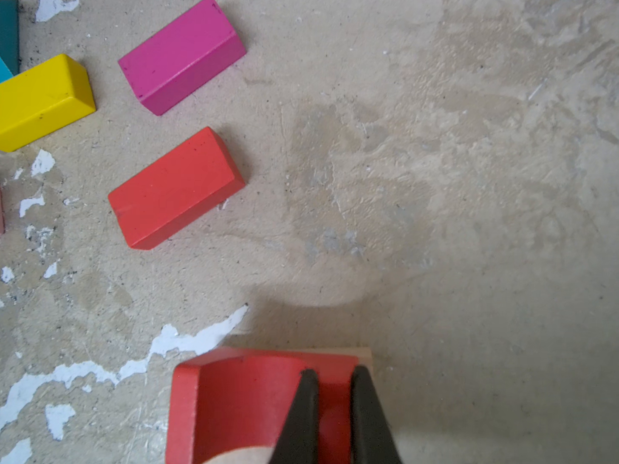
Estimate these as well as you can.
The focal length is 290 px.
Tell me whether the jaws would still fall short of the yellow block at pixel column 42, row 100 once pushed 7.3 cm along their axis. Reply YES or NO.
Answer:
YES
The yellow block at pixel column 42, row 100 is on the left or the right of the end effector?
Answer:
left
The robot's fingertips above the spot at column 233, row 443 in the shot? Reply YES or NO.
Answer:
YES
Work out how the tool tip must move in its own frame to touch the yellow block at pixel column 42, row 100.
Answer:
left 15.2 cm, then up 7.3 cm, then forward 10.6 cm
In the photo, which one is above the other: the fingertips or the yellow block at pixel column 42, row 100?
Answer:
the yellow block at pixel column 42, row 100
